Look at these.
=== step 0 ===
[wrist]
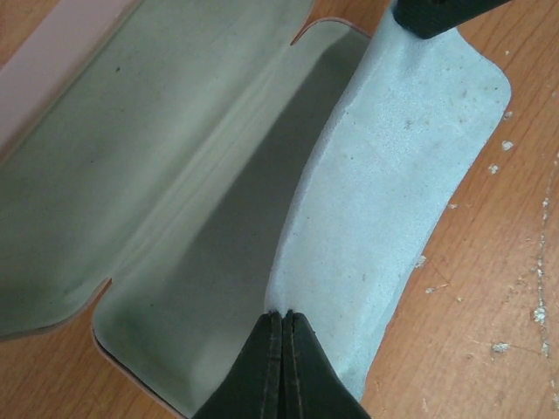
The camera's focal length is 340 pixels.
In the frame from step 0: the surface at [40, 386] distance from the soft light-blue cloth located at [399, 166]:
6.8 inches
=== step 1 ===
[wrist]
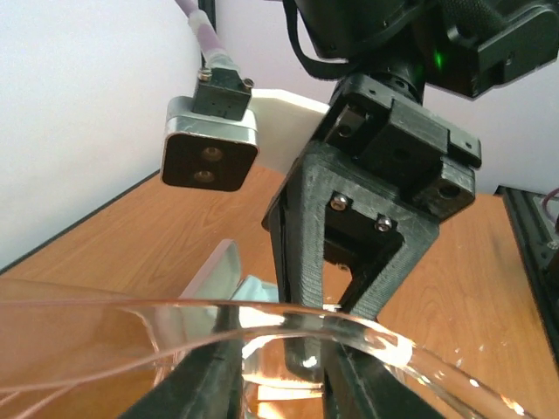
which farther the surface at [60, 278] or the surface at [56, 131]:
The surface at [56, 131]
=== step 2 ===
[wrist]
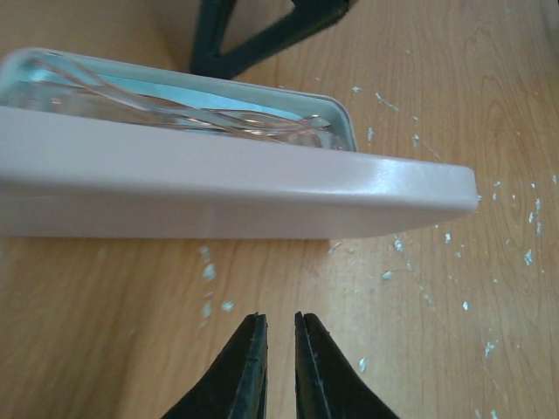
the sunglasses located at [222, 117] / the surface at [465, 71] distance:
9.2 inches
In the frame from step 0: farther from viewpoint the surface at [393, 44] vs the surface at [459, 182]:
The surface at [459, 182]
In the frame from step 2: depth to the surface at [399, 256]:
7.6 inches
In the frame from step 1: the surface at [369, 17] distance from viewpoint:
6.8 inches
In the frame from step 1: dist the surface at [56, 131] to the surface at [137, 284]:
11.5 inches
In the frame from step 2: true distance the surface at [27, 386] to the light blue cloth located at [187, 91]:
5.3 inches
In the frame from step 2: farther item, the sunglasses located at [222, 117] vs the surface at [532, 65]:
The surface at [532, 65]
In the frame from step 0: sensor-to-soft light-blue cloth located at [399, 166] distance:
5.1 inches
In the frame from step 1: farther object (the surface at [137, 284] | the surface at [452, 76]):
The surface at [137, 284]
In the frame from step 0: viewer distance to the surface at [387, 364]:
5.4 inches
